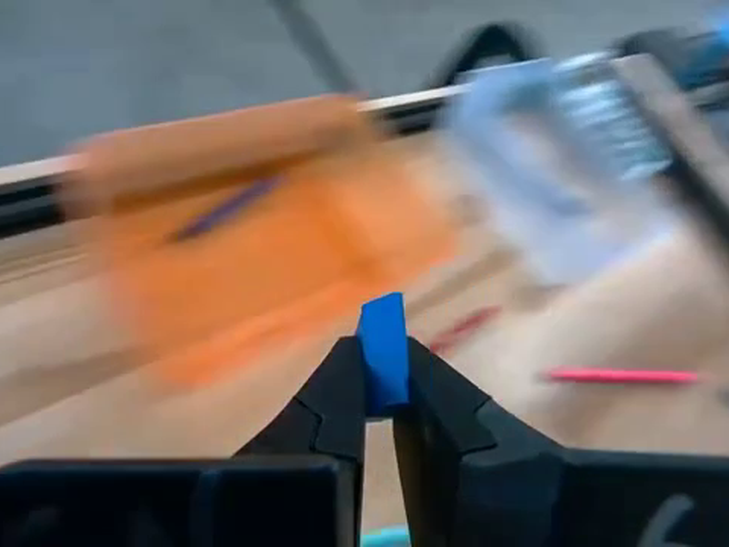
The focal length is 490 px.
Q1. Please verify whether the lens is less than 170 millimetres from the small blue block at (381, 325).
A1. Yes.

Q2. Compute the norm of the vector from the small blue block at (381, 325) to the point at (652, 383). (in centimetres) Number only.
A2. 39.4

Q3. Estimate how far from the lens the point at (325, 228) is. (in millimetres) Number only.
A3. 334

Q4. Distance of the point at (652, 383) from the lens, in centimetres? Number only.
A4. 40.7

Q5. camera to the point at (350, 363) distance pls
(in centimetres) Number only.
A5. 8.9

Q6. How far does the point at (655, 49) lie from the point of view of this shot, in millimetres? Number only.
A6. 1755

